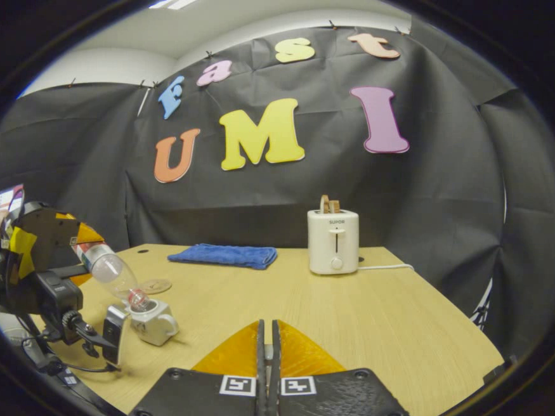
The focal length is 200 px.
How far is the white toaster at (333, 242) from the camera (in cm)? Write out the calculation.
Physical size ≈ 11.7 cm
Opposite edges: (308, 242), (358, 242)
Apparent size = 358 - 308 = 50 px
Distance from the camera = focal length * physical size / apparent size = 200 * 11.7 / 50 = 46.8 cm
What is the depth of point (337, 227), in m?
0.43
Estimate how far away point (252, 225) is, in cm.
75.8
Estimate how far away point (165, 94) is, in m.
0.88
